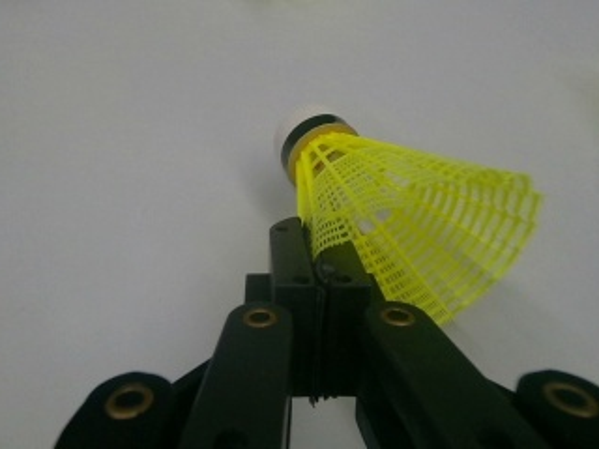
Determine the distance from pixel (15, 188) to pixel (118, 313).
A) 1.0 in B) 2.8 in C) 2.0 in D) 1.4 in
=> B)
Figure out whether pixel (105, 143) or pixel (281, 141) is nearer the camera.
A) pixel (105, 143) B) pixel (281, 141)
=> B)
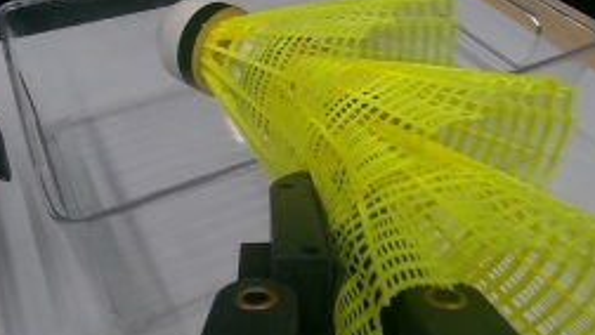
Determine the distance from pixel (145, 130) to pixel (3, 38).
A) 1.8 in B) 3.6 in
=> B)
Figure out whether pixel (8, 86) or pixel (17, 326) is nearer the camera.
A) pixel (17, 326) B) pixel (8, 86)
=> A)
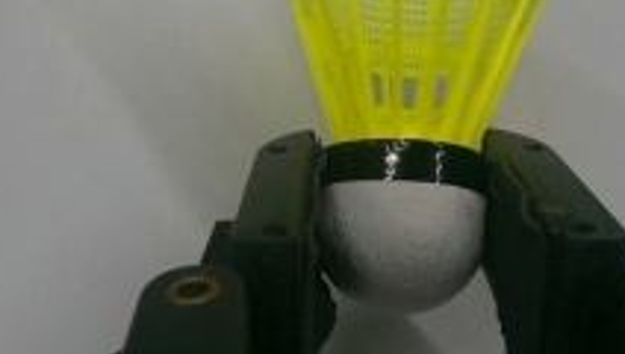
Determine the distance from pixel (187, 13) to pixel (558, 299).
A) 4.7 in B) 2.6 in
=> A)
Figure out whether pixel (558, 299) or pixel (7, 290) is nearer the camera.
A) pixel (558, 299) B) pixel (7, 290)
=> A)
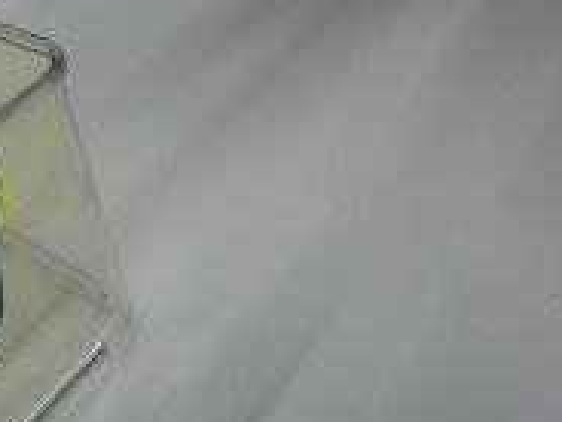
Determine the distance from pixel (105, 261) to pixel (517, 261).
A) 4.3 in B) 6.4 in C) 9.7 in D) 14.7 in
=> A)
